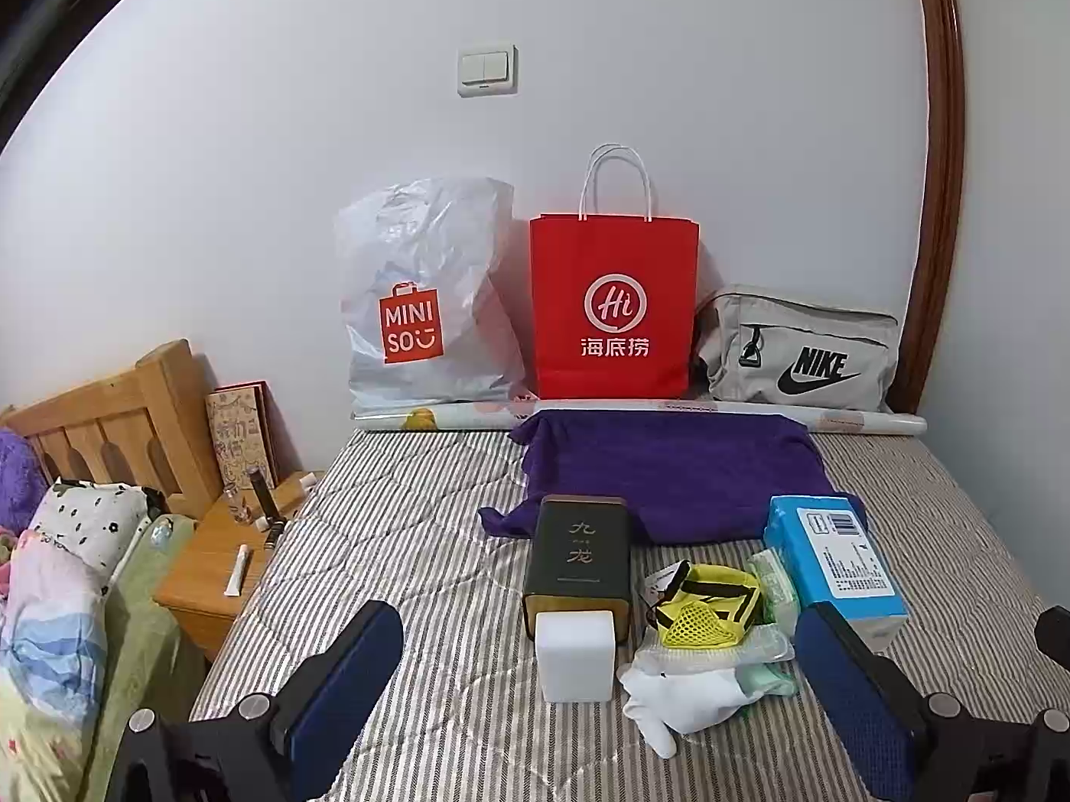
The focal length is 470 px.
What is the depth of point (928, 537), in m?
0.473
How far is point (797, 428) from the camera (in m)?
0.605
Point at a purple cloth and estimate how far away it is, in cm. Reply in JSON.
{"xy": [670, 470], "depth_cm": 55.8}
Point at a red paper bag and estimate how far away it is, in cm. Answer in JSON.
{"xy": [613, 306], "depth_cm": 61.9}
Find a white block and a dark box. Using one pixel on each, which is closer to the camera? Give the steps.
White block: pixel (576, 655), depth ≈ 27.9 cm
Dark box: pixel (582, 556), depth ≈ 36.0 cm
Compare the depths: 27.9 < 36.0
Closer: white block
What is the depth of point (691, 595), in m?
0.378
